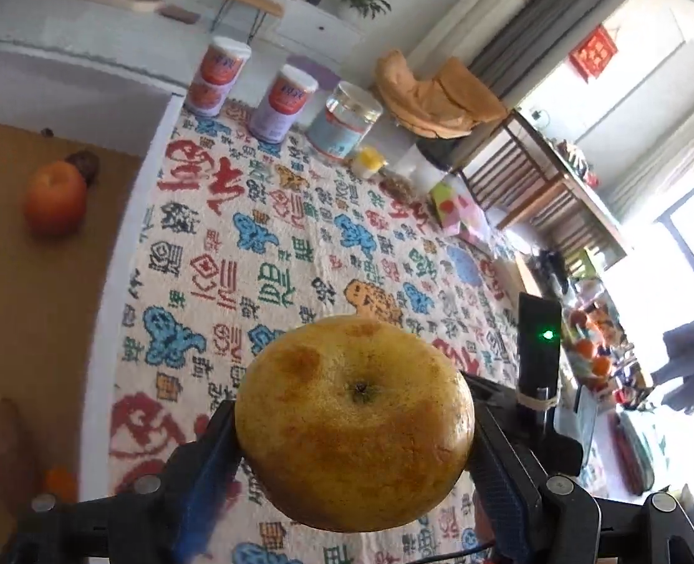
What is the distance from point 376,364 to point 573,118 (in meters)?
3.172

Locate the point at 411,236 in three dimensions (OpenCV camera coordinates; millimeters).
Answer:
(113, -82, 672)

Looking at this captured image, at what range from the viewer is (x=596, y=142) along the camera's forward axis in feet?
8.481

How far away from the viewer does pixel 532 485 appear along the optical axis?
0.228 feet

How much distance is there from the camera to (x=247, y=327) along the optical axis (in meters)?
0.368

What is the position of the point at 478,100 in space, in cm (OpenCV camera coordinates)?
(86.2, -121.3, 225.2)

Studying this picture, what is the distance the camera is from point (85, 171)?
317 millimetres

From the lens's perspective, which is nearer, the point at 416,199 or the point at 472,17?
the point at 416,199

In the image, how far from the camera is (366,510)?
0.078 meters

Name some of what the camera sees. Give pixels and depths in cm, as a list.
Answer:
- larger fruit [355,422]: 8.4 cm

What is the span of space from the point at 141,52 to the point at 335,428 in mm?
2110

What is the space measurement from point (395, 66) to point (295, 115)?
1810 millimetres

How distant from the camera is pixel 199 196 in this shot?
0.431 metres

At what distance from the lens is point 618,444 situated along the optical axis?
3.060ft

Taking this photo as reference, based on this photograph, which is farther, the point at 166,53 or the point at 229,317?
the point at 166,53

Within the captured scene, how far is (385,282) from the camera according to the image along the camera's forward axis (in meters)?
0.542

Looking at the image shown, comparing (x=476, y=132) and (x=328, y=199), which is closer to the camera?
(x=328, y=199)

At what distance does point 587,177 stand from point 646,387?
175.6cm
